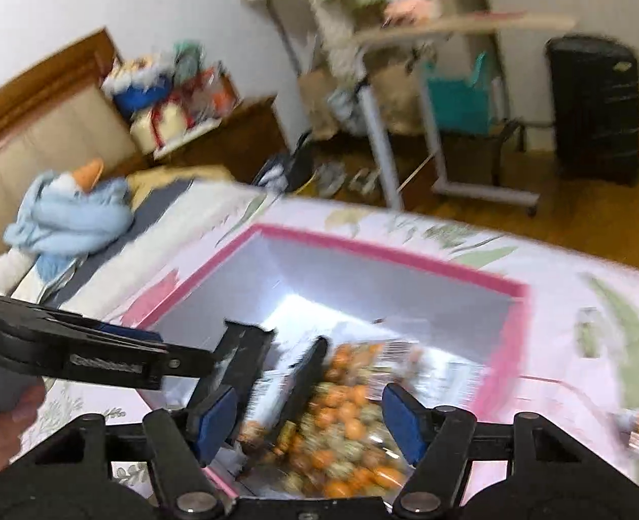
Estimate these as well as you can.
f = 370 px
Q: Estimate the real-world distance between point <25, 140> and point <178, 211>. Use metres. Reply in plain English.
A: Just about 0.70 m.
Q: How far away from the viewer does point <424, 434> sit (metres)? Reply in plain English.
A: Close to 0.10 m.
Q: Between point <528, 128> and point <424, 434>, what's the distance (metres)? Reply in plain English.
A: Best guess: 1.65 m.
